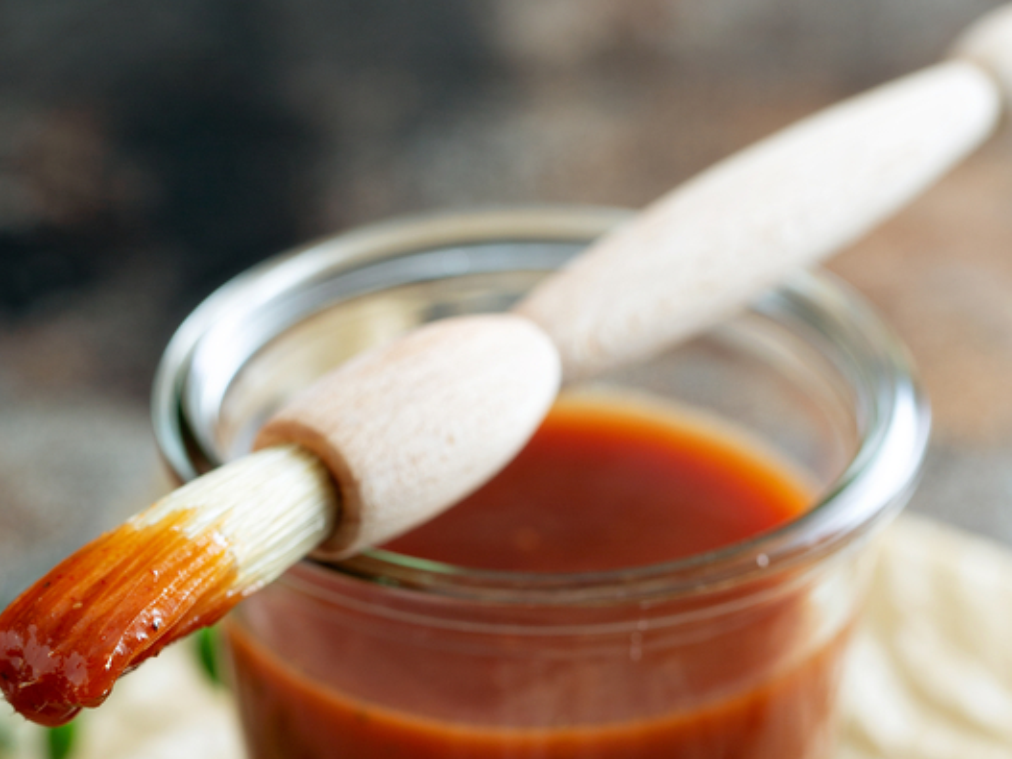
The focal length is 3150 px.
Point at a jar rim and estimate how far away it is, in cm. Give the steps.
Pixel: (561, 235)
Edge pixels: (175, 333), (918, 460)
Size in pixels = √((918 - 175)² + (460 - 333)²) = 754 px
Actual size ≈ 8.0 cm
Depth = focal length · actual size / size in pixels = 3150 · 8.0 / 754 = 33.4 cm
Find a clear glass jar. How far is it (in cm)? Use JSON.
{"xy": [546, 710], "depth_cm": 31.3}
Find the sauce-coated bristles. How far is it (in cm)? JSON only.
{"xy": [156, 579], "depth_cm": 27.4}
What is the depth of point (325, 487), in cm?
29.3
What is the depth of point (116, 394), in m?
0.467
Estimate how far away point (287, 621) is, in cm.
32.3
